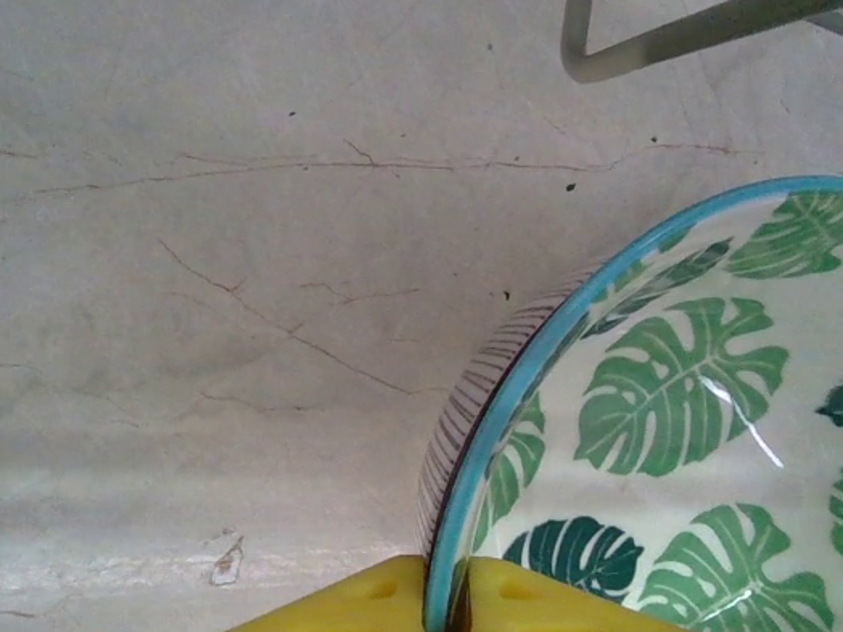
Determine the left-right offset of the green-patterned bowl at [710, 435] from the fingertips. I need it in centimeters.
Roughly 6.1 centimeters right.
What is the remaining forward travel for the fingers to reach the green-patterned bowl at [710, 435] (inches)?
About 2.1 inches along the axis.
